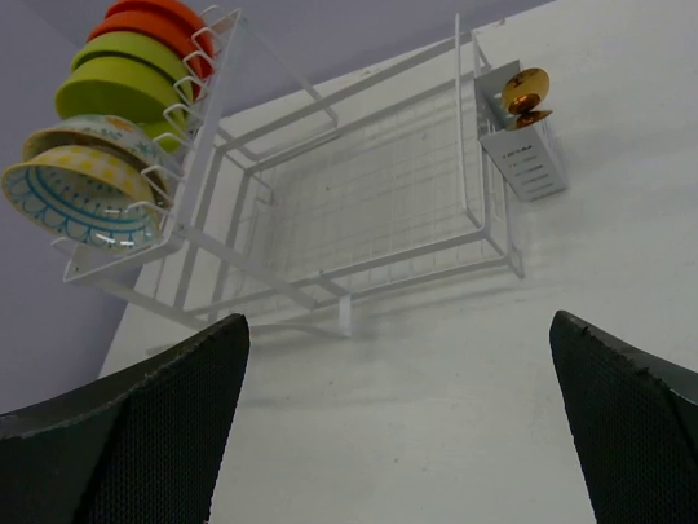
Prompt: With 31 inches more along my pointing direction, would I still be short of the bowls at (110, 88)?
Response: nope

Prompt: If I wanted my jaws lined up with the bowls at (110, 88), how far would I slide sideways?
Response: left: 10.3 inches

